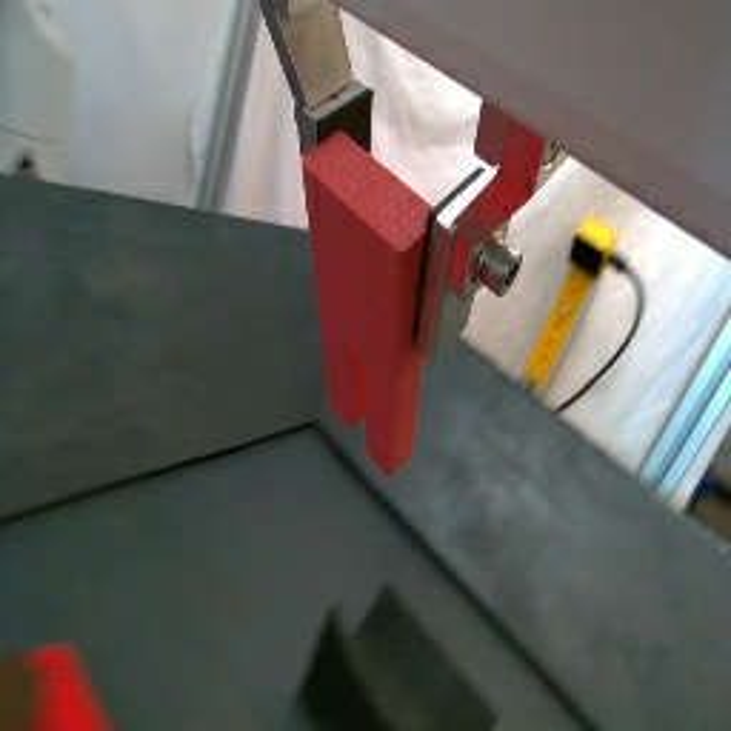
> how far between the spot at (212, 392) and the spot at (72, 201)
I need it in cm. Return JSON.
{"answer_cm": 18.8}
> Please determine whether the spot at (212, 392) is closer to the camera than the spot at (47, 295). Return JSON.
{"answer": false}
> Which of the spot at (632, 366) and the spot at (255, 32) is at the greater distance from the camera? Return JSON.
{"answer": "spot at (255, 32)"}
> Which of these is closer to the viewer: the spot at (409, 429) or the spot at (55, 109)? Return JSON.
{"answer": "spot at (409, 429)"}
> How much distance separates the camera from the spot at (72, 201) (cm)? Return JSON.
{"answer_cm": 39.9}
> I want to know how far the spot at (55, 109) is from the spot at (632, 366). I need it in cm. Return JSON.
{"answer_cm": 75.0}
